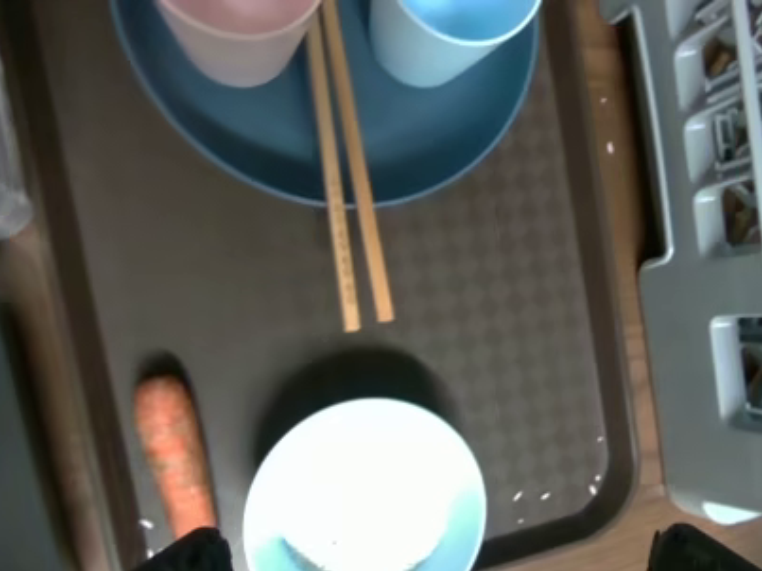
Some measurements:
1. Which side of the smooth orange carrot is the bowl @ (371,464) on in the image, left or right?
right
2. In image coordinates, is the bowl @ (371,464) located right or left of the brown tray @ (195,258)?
right
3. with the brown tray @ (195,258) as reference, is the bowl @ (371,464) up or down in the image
down
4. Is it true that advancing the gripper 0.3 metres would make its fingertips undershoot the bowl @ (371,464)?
Nope
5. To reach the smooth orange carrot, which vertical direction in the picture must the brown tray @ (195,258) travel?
down
